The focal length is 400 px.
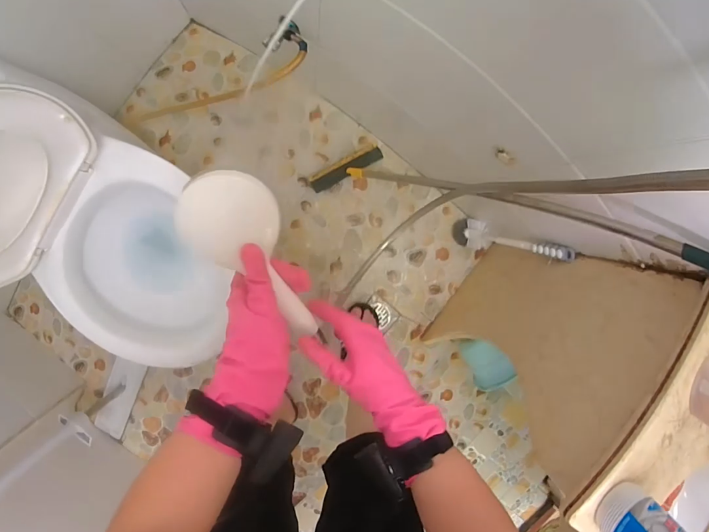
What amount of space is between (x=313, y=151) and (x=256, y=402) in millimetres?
825

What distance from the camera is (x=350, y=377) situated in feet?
1.349

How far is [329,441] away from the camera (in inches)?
44.71

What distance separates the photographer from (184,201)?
0.330m

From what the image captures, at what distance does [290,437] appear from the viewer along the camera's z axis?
36.1cm

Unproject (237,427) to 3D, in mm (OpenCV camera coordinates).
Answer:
(-102, 144, 327)

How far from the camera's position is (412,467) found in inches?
14.91

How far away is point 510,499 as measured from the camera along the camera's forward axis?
1193 mm

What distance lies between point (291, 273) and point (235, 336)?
0.092m

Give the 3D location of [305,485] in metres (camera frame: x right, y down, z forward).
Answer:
(-0.131, 0.667, 1.095)

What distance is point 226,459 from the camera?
0.314 m

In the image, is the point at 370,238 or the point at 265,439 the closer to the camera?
the point at 265,439

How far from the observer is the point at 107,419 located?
38.88 inches

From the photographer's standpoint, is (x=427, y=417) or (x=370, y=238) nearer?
(x=427, y=417)

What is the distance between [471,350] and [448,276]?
24.3cm

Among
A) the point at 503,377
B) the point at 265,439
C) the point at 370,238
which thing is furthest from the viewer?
the point at 370,238

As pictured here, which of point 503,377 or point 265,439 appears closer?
point 265,439

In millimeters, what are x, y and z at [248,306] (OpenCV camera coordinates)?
(-98, 37, 362)

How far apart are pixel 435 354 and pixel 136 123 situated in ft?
3.538

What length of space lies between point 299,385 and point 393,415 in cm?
72.9

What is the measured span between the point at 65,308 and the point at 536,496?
1.549 metres

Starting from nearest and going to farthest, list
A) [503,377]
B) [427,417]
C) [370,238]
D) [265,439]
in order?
[265,439] → [427,417] → [503,377] → [370,238]

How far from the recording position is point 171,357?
644 mm
